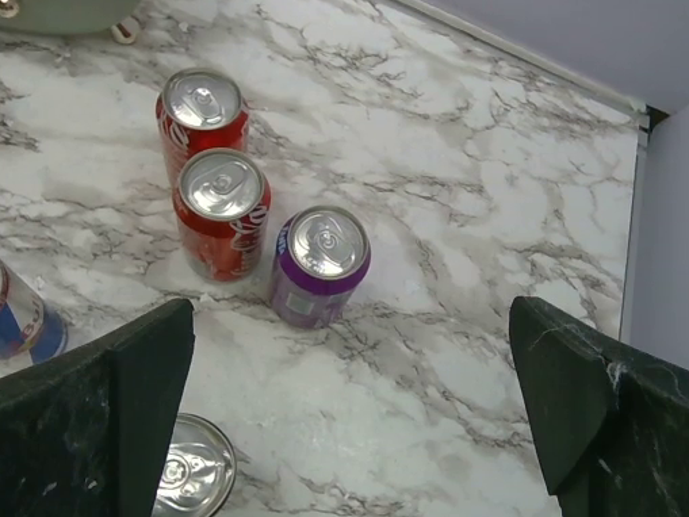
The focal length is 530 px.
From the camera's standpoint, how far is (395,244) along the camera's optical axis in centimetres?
49.5

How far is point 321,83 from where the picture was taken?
544mm

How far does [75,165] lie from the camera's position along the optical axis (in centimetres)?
45.9

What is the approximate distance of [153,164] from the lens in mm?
475

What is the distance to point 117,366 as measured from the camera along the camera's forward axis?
0.11 metres

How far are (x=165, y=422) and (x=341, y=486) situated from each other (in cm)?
31.5

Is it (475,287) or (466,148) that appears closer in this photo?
(475,287)

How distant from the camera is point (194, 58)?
1.712ft

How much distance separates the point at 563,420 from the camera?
0.11 meters

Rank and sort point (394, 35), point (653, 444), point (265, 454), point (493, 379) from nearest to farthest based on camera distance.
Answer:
point (653, 444), point (265, 454), point (493, 379), point (394, 35)

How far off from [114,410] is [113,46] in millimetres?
496

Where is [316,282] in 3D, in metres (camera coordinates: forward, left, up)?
(0.350, 0.018, -0.015)

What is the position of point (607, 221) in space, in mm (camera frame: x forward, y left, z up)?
(558, -284, 40)

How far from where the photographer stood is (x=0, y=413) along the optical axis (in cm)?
7.6

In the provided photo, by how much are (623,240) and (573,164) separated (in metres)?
0.10

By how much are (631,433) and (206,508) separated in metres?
0.23

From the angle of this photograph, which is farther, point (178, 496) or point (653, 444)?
point (178, 496)

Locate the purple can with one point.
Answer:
(321, 265)
